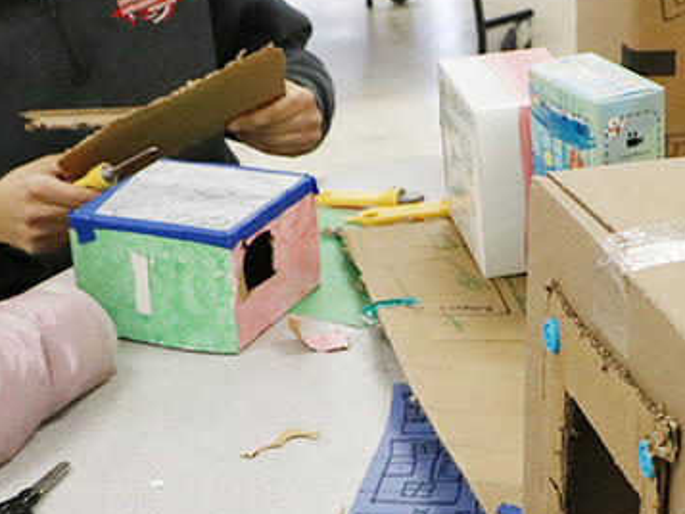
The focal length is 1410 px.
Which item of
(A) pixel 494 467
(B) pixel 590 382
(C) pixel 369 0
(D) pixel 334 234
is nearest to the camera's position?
(B) pixel 590 382

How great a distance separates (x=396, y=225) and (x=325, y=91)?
313 millimetres

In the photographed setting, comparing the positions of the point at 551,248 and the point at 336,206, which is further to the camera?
the point at 336,206

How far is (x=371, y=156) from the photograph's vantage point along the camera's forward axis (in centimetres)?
380

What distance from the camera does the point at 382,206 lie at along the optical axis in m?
1.59

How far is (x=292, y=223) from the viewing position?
53.6 inches

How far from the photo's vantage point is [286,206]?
4.37 feet

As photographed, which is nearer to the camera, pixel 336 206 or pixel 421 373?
pixel 421 373

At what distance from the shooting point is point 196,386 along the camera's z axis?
125 centimetres

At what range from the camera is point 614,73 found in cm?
119

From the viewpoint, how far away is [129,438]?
118 centimetres

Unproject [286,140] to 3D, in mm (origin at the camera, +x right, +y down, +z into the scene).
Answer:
(-62, -133, 1637)

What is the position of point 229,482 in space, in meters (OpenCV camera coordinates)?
(-0.09, 0.18, 1.11)

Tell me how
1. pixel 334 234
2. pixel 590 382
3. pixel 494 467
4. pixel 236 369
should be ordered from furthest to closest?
pixel 334 234, pixel 236 369, pixel 494 467, pixel 590 382

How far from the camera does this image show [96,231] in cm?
131

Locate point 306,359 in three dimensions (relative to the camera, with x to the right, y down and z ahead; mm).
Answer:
(-32, 93, 1287)

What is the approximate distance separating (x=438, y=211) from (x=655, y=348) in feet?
2.74

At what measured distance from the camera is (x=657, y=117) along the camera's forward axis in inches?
44.8

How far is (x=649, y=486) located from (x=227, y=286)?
62cm

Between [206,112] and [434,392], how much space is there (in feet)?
1.55

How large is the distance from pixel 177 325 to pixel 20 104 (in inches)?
19.2

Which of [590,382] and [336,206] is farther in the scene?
[336,206]

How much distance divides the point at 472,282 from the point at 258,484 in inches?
13.5
